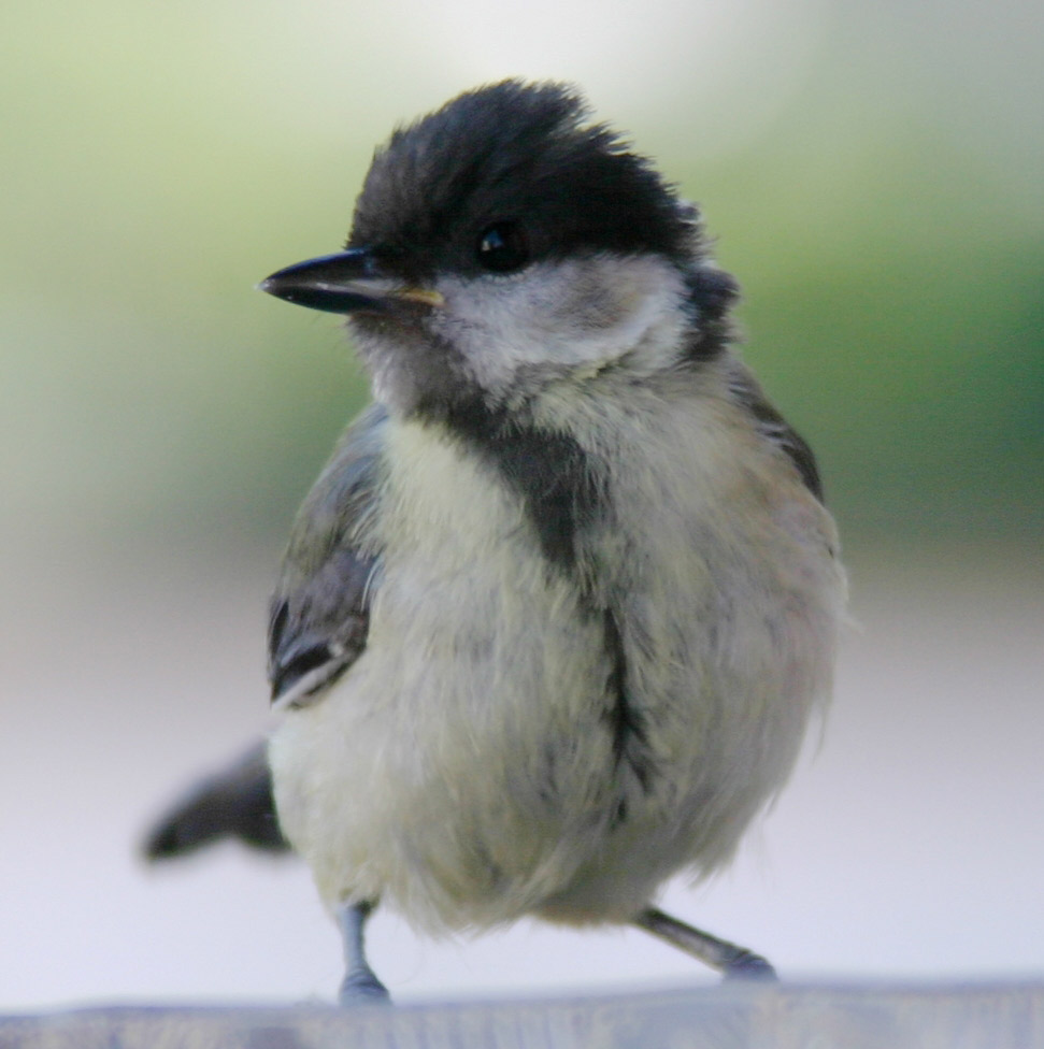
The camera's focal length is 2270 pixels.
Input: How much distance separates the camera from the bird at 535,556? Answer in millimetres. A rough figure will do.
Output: approximately 170 millimetres
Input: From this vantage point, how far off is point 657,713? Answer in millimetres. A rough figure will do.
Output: approximately 174 millimetres
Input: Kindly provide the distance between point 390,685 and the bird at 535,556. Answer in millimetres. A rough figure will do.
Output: approximately 17 millimetres
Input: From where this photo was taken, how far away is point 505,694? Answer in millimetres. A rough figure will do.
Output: approximately 171 millimetres
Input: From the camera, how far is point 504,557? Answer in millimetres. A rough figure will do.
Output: approximately 170 millimetres
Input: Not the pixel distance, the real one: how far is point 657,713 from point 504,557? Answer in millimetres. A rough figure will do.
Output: approximately 17 millimetres
